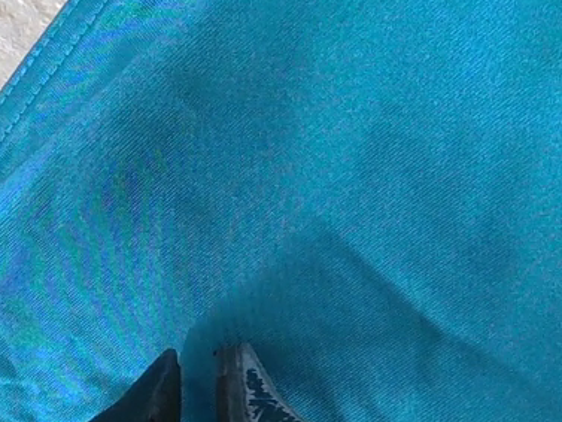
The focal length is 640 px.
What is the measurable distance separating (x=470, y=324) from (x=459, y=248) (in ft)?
0.055

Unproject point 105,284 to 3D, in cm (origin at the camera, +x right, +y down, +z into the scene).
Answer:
(-4.2, 1.7, 15.0)

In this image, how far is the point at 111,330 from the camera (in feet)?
0.497

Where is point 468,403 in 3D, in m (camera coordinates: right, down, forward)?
(0.041, 0.042, 0.141)

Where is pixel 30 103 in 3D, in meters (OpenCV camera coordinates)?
(-0.059, -0.025, 0.149)

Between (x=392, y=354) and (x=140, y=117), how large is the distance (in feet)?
0.252

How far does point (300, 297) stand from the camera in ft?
0.471

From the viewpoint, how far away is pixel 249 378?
0.123 m

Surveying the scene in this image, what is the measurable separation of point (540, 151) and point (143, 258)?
3.47 inches

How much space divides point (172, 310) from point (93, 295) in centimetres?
2.0

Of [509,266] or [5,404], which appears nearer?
[509,266]

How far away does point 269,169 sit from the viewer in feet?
0.461

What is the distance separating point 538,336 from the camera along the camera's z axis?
0.137 meters

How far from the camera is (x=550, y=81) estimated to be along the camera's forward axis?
131 mm

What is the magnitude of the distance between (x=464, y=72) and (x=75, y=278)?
0.098m

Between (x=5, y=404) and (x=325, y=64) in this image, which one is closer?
(x=325, y=64)

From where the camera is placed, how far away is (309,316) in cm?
14.4

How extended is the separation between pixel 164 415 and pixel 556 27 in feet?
0.339

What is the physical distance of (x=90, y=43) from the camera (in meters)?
0.145

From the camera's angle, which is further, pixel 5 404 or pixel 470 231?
pixel 5 404

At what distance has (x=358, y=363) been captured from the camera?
0.143 meters
